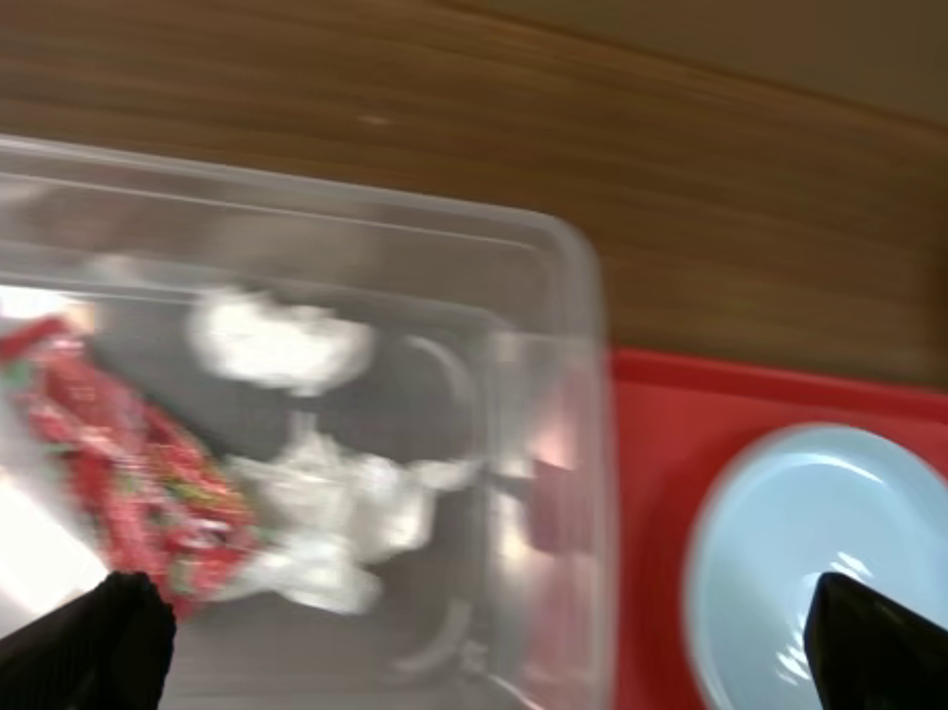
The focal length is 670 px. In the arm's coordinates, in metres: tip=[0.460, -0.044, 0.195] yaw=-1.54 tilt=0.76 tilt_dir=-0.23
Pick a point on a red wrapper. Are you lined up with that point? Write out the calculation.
Red wrapper: pixel (156, 495)
Where the gripper would land if lowered vertically: (377, 576)
Offset right in the image ≈ -0.082 m
Offset up in the image ≈ 0.029 m
Image right, in the arm's axes = (cos(yaw), sin(yaw)) = (cos(-1.54), sin(-1.54)) = (0.031, -1.000)
Image up, in the arm's axes = (-sin(yaw), cos(yaw)) = (1.000, 0.031)
Move = offset right × image right + offset up × image up = -0.082 × (0.031, -1.000) + 0.029 × (1.000, 0.031) = (0.026, 0.083) m
Target = tip + move = (0.460, -0.044) + (0.026, 0.083) = (0.486, 0.039) m
Distance to move = √(0.026² + 0.083²) = 0.087 m
Lined up (within 0.02 m)? 0.087 ≥ 0.02, so no
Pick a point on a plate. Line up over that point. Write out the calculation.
Plate: pixel (827, 501)
Where the gripper would land if lowered vertically: (377, 576)
Offset right in the image ≈ 0.237 m
Offset up in the image ≈ 0.038 m
Image right, in the arm's axes = (cos(yaw), sin(yaw)) = (cos(-1.54), sin(-1.54)) = (0.031, -1.000)
Image up, in the arm's axes = (-sin(yaw), cos(yaw)) = (1.000, 0.031)
Move = offset right × image right + offset up × image up = 0.237 × (0.031, -1.000) + 0.038 × (1.000, 0.031) = (0.045, -0.236) m
Target = tip + move = (0.460, -0.044) + (0.045, -0.236) = (0.505, -0.280) m
Distance to move = √(0.045² + (-0.236)²) = 0.240 m
Lined up to begin with (within 0.02 m)? 0.240 ≥ 0.02, so no
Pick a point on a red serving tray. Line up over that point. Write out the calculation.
Red serving tray: pixel (700, 407)
Where the gripper would land if lowered vertically: (377, 576)
Offset right in the image ≈ 0.166 m
Offset up in the image ≈ 0.084 m
Image right, in the arm's axes = (cos(yaw), sin(yaw)) = (cos(-1.54), sin(-1.54)) = (0.031, -1.000)
Image up, in the arm's axes = (-sin(yaw), cos(yaw)) = (1.000, 0.031)
Move = offset right × image right + offset up × image up = 0.166 × (0.031, -1.000) + 0.084 × (1.000, 0.031) = (0.089, -0.163) m
Target = tip + move = (0.460, -0.044) + (0.089, -0.163) = (0.549, -0.207) m
Distance to move = √(0.089² + (-0.163)²) = 0.186 m
Lined up to begin with (within 0.02 m)? 0.186 ≥ 0.02, so no
